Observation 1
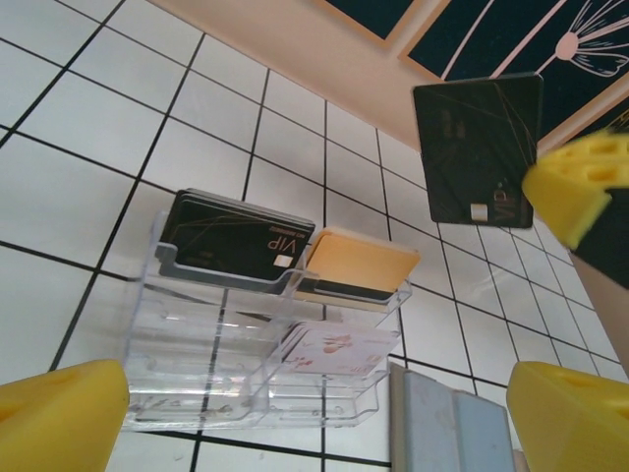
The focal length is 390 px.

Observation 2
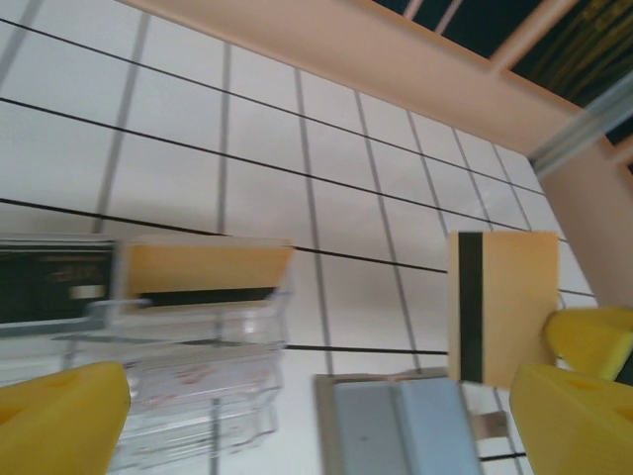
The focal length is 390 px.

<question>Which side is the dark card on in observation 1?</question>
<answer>Right</answer>
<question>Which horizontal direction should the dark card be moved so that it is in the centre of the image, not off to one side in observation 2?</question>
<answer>Right</answer>
